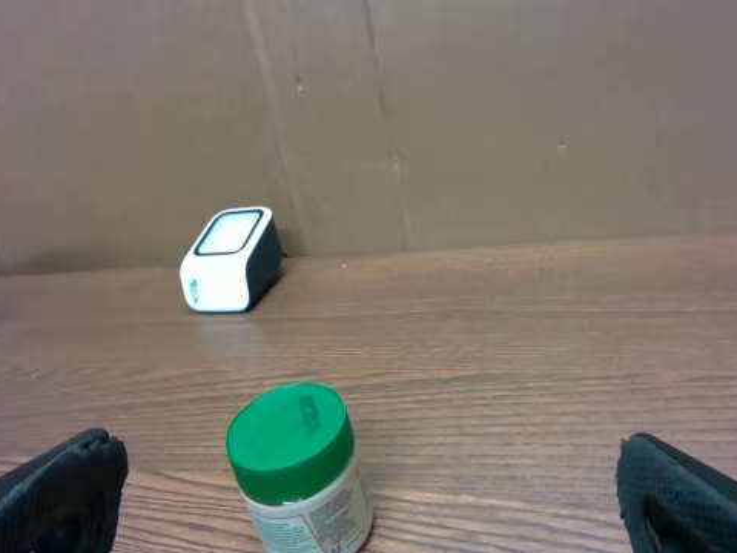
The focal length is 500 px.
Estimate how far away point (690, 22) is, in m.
0.48
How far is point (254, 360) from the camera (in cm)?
48.4
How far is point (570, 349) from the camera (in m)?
0.41
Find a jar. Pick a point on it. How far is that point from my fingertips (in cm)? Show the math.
Where the fingertips would meet: pixel (380, 457), depth ≈ 9.5 cm
Jar: pixel (295, 461), depth ≈ 24.0 cm
Forward = object depth - fingertip depth = 24.0 - 9.5 = 14.5 cm
Right of the fingertips ≈ -4.1 cm
Down from the fingertips ≈ 5.5 cm
Distance = √(forward² + right² + down²) = √(14.5² + (-4.1)² + 5.5²) = 16.0 cm
